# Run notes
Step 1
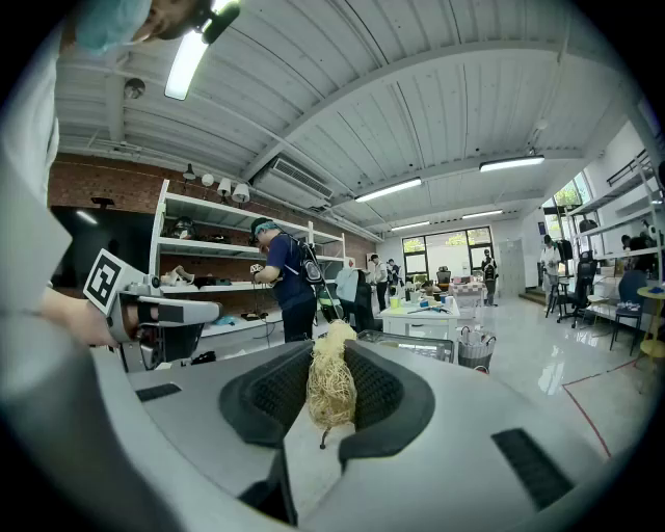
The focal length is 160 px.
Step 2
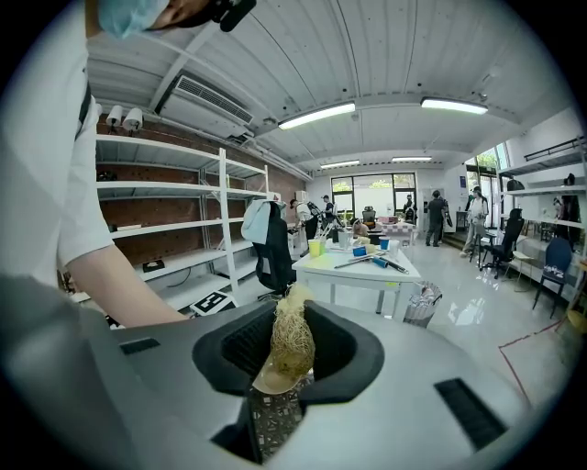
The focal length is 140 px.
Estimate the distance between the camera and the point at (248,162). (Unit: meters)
2.9 m
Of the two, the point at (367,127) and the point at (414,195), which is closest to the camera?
the point at (367,127)
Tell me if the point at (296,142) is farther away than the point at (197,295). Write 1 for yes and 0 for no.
1
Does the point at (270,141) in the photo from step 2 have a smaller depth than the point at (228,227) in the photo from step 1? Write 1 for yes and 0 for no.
0
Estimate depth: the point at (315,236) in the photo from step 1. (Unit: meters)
2.8 m
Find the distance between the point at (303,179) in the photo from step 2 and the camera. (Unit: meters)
5.4 m
